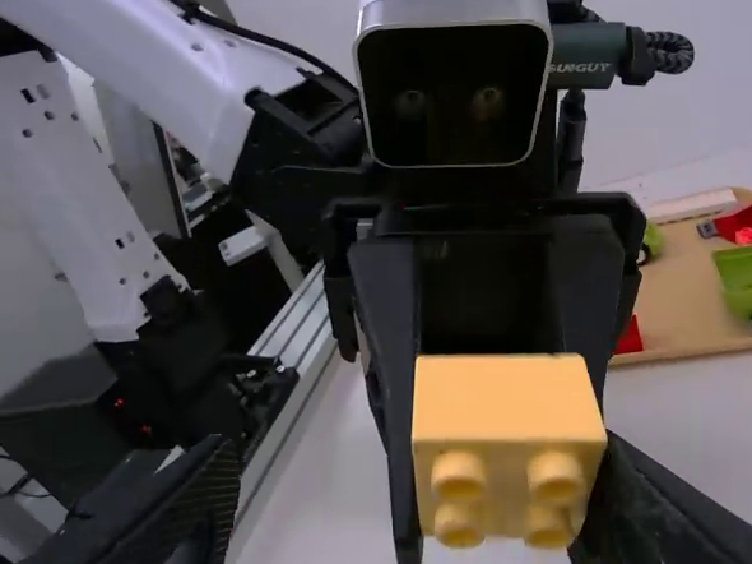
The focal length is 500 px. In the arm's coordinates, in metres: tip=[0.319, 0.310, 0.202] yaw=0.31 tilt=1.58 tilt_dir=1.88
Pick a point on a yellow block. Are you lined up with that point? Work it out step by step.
Yellow block: pixel (509, 397)
Where the gripper would land if lowered straight down: (431, 501)
Gap right in the picture: about 0.021 m
Gap up in the picture: about 0.001 m
Picture right, in the arm's axes = (cos(yaw), sin(yaw)) = (cos(0.31), sin(0.31)) = (0.952, 0.305)
Picture up, in the arm's axes = (-sin(yaw), cos(yaw)) = (-0.305, 0.952)
Move = gap right * picture right + gap up * picture up = 0.021 * (0.952, 0.305) + 0.001 * (-0.305, 0.952) = (0.020, 0.007) m
New position = tip + move = (0.319, 0.310) + (0.020, 0.007) = (0.339, 0.317) m
Length of the move = sqrt(0.020^2 + 0.007^2) = 0.021 m
Lined up (within 0.02 m)? 0.021 >= 0.02, so no
